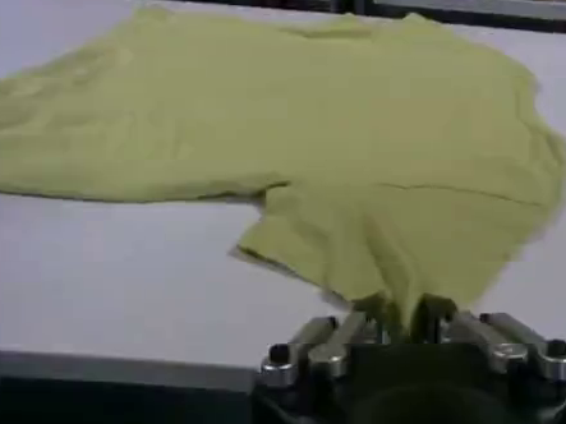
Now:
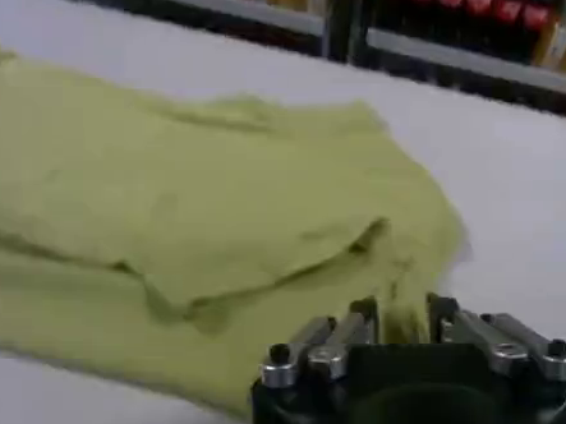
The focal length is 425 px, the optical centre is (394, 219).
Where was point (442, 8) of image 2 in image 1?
out of view
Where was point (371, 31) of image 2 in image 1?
out of view
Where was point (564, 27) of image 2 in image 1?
out of view
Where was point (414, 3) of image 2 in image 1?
out of view
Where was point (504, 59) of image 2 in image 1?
out of view
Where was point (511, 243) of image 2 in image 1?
out of view
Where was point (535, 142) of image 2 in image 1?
out of view
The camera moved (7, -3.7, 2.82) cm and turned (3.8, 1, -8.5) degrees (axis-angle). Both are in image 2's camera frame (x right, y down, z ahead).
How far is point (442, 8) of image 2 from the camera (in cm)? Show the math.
Same point in image 1: out of view, so can't triangulate
Depth by eye ≈ 104.5 cm
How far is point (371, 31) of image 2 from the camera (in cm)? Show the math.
Same point in image 1: out of view, so can't triangulate
Depth by eye ≈ 105.0 cm
